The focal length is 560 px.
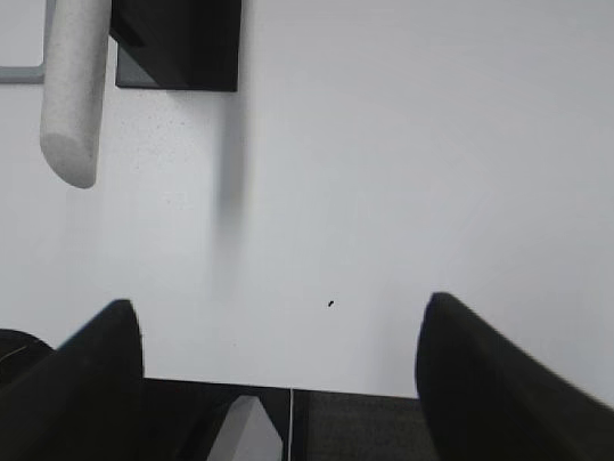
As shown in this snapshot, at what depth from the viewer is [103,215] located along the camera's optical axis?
35.4 cm

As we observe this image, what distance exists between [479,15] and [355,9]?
76mm

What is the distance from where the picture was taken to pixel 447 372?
105 mm

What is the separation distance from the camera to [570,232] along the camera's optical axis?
344 mm

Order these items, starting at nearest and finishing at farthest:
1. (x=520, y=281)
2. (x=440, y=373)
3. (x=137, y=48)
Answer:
(x=440, y=373) < (x=137, y=48) < (x=520, y=281)

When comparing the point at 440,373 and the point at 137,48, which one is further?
the point at 137,48

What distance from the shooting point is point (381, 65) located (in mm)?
352

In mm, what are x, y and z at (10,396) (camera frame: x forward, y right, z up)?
(80, -43, -24)

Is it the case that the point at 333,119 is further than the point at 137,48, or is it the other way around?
the point at 333,119

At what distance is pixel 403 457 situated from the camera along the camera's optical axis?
106.6 centimetres

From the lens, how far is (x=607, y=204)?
344mm

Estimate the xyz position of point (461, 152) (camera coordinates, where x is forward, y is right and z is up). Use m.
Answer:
(0.348, 0.095, 0.048)

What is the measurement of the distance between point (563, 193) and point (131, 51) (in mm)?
262

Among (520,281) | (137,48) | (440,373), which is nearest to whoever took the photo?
(440,373)

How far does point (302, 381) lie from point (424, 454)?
2.691 ft

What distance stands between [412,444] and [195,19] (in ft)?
3.053

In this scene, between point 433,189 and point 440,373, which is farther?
point 433,189

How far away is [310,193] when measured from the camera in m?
0.350

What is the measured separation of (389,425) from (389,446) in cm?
4.0

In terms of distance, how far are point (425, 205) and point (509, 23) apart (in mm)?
124

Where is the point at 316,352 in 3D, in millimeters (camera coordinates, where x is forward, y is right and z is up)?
(347, 6, -75)

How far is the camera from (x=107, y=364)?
0.321 ft

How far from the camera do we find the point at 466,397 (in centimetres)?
9.7
